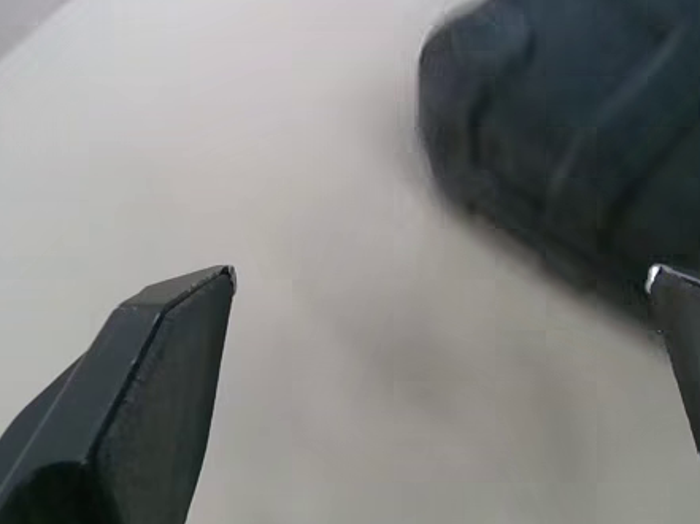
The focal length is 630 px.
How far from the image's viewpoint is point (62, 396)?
66mm

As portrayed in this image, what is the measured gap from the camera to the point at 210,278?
0.096 meters

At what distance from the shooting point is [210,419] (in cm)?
9.4

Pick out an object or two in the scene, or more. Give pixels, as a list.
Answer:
- case (680,80)

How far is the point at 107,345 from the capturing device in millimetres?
72

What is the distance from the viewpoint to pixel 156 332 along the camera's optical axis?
0.074 m

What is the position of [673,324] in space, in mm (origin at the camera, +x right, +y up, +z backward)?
(51, -10, -95)

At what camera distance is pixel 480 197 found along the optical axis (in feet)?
0.627

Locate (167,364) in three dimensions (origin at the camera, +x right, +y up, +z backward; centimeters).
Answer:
(-2.1, -1.2, -7.5)

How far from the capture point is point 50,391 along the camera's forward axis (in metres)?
0.068

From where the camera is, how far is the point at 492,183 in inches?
7.30
